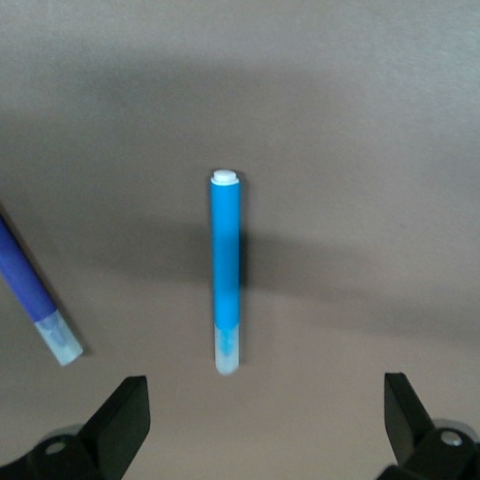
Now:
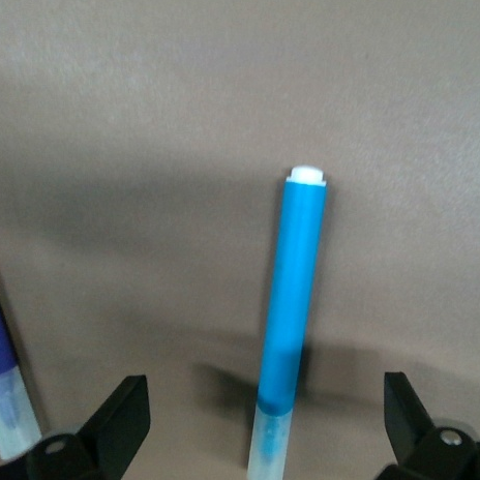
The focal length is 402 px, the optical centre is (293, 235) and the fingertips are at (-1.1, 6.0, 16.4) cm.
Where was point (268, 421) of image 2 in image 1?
[223, 332]
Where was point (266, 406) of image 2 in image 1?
[220, 326]
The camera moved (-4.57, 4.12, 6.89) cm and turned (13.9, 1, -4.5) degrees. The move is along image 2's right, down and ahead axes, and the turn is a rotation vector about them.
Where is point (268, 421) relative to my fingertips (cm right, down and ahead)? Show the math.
In image 1: (223, 332)
Lens distortion: small
Without the rotation = (223, 332) rotated by (-13.9, -1, 4.5) degrees = (197, 437)
Shift in x = 197 - 268 = -71 px
Pixels from centre = 197 - 293 = -96 px
Depth = (focal length * move right - pixels from centre * move ahead) / shift = (402 * (-4.57) - (-96) * 6.89) / (-71) = (-1837.14 - (-661.44)) / (-71) = -1175.7 / (-71) = 16.6 cm
Right of the camera = (x - centre x) * depth / focal length = (268 - 293) * 16.6 / 402 = -1.0 cm
Down from the camera = (y - centre y) * depth / focal length = (421 - 235) * 16.6 / 402 = 7.7 cm
Offset = (right, down, depth) - fingertips = (-1.0, 7.7, 16.6) - (-1.1, 6.0, 16.4) = (0.1, 1.7, 0.2) cm
Between the fingers? maybe
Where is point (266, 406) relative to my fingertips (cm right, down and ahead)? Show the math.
In image 1: (220, 326)
Lens distortion: small
Without the rotation = (220, 326) rotated by (-13.9, -1, 4.5) degrees = (194, 430)
Shift in x = 194 - 266 = -72 px
Pixels from centre = 194 - 293 = -99 px
Depth = (focal length * move right - pixels from centre * move ahead) / shift = (402 * (-4.57) - (-99) * 6.89) / (-72) = (-1837.14 - (-682.11)) / (-72) = -1155.03 / (-72) = 16.0 cm
Right of the camera = (x - centre x) * depth / focal length = (266 - 293) * 16.0 / 402 = -1.1 cm
Down from the camera = (y - centre y) * depth / focal length = (406 - 235) * 16.0 / 402 = 6.8 cm
Offset = (right, down, depth) - fingertips = (-1.1, 6.8, 16.0) - (-1.1, 6.0, 16.4) = (0.0, 0.8, -0.4) cm
Between the fingers? yes
